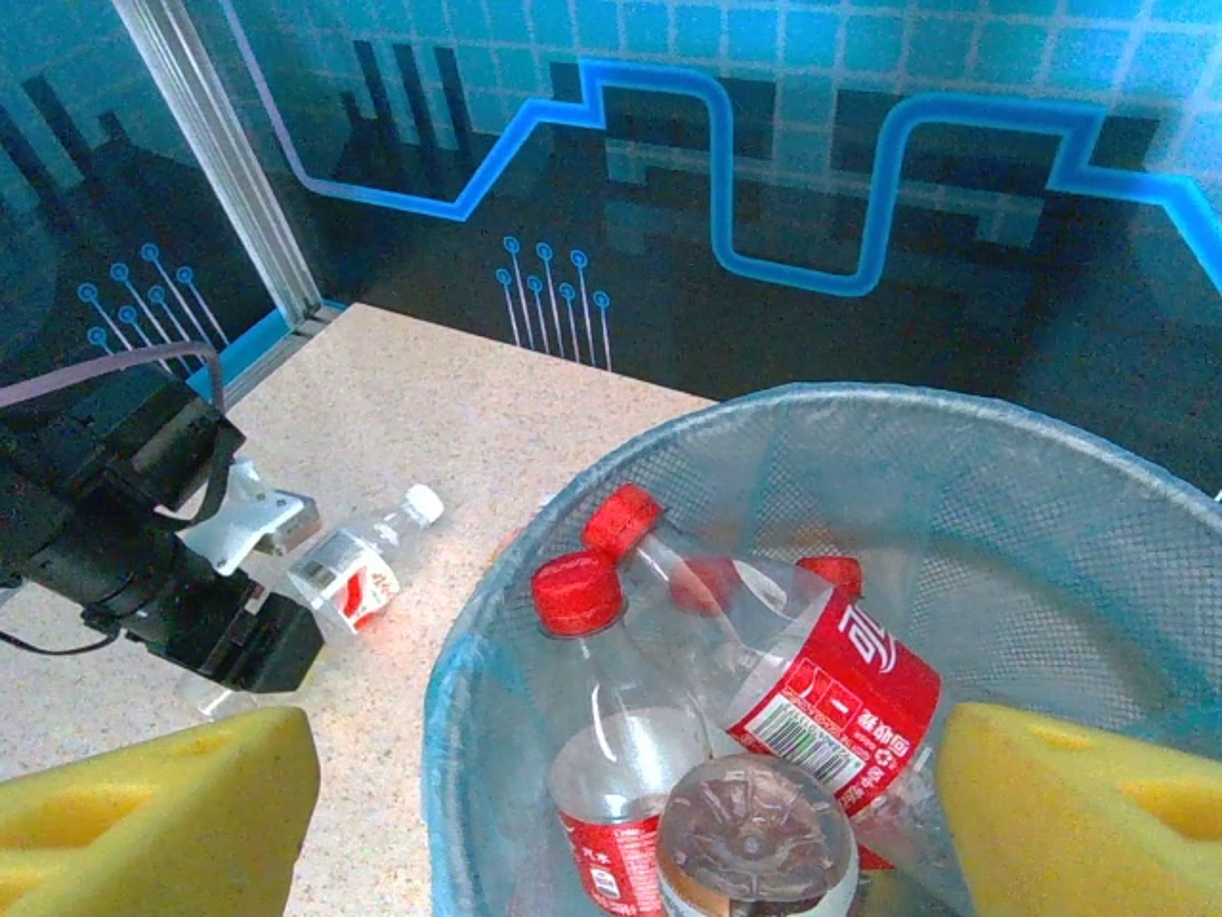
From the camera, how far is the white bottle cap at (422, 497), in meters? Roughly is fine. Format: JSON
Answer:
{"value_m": 0.64}
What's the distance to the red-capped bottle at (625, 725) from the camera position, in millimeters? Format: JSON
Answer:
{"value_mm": 257}
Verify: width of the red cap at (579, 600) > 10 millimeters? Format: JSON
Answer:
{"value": true}
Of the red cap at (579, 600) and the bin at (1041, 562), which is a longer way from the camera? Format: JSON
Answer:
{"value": "bin"}
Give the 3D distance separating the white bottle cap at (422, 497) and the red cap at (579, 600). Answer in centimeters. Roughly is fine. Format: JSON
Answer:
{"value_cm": 42}
